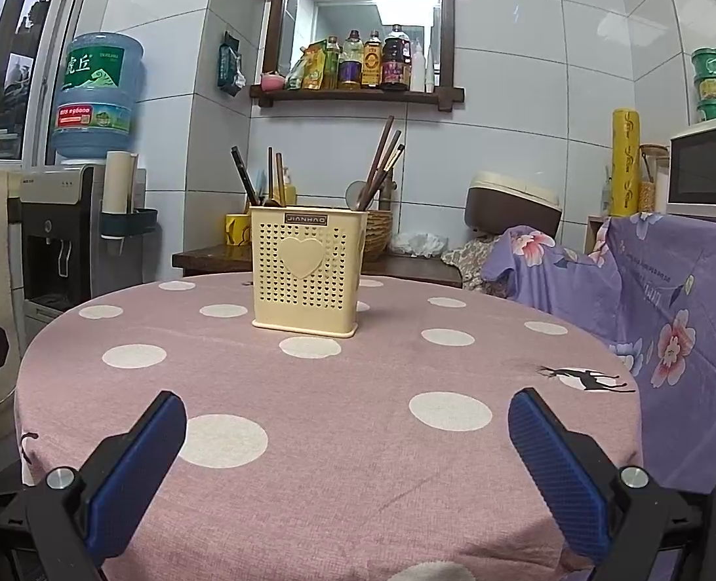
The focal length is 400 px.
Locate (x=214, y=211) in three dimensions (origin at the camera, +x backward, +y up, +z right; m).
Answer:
(-1.252, 0.260, -0.474)

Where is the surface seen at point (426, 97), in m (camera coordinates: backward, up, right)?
(-1.216, 0.640, 0.231)

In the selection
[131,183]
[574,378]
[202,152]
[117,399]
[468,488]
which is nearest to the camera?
[468,488]

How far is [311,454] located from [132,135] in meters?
1.229

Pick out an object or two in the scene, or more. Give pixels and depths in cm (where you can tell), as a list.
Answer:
- cream perforated utensil holder [307,270]: 48.1 cm
- spoon [356,192]
- round table [333,419]: 30.2 cm

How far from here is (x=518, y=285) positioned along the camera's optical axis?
854 mm

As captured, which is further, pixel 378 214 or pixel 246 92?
pixel 246 92

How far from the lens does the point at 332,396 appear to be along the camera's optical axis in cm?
34.0

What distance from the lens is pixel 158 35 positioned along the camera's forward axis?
99.3 cm

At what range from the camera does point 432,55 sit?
124.5cm

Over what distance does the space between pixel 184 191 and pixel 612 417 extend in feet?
3.768

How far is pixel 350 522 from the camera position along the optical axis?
0.626 feet

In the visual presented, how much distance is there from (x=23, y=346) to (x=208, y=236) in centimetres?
74.7

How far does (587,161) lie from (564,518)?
1.479 meters

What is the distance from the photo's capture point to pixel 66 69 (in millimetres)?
808

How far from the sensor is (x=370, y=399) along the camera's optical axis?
1.104 feet

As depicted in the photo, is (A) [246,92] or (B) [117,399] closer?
(B) [117,399]

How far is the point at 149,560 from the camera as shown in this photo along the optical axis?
0.480 feet
